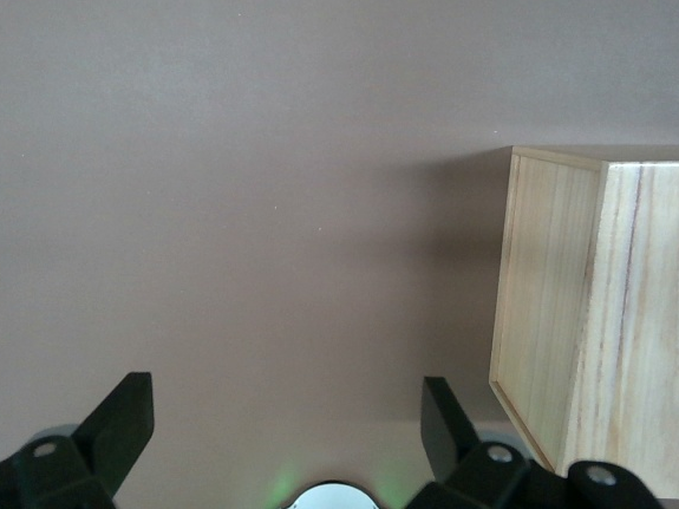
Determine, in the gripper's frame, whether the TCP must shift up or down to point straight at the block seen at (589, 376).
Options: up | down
down
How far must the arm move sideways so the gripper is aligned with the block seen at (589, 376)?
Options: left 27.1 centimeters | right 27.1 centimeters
right 27.1 centimeters
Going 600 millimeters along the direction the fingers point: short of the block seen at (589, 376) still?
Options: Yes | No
No
